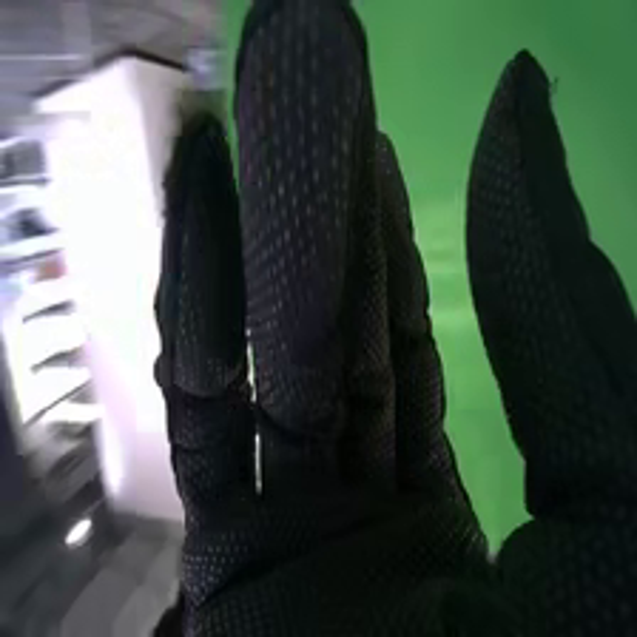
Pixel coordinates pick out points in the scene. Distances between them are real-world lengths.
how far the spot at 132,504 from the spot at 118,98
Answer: Around 6.8 ft, point to point.
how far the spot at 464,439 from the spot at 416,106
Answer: Around 2.3 ft, point to point.
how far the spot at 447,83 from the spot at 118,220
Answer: Around 8.4 ft, point to point.
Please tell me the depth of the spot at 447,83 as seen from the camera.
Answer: Maybe 3.3 ft.
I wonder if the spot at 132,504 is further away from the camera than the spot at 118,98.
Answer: yes
